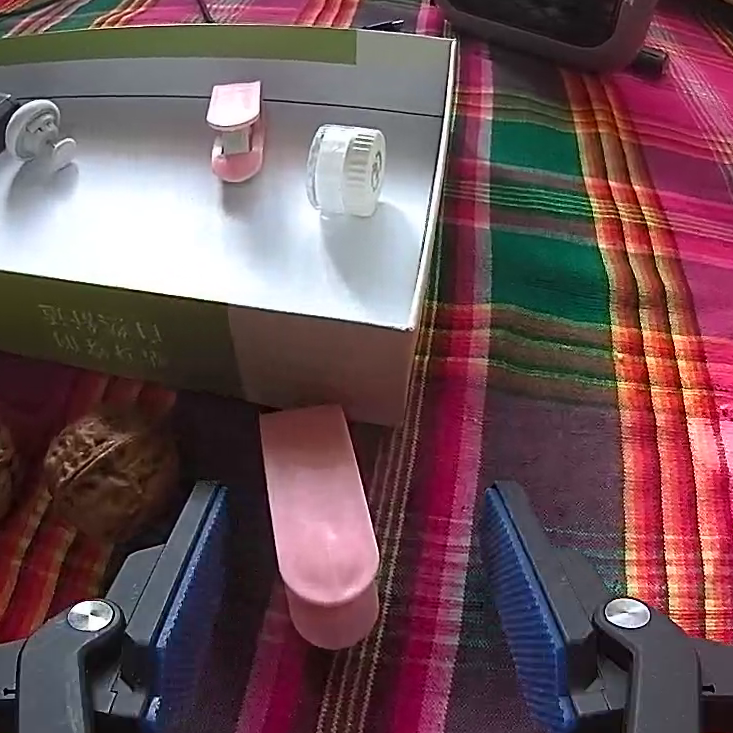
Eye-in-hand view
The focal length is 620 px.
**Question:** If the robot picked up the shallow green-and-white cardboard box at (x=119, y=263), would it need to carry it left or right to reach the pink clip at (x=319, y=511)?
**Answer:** right

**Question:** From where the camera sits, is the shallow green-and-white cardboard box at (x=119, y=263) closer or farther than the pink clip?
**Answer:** farther

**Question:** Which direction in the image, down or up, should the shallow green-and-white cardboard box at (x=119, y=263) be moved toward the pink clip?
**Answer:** down

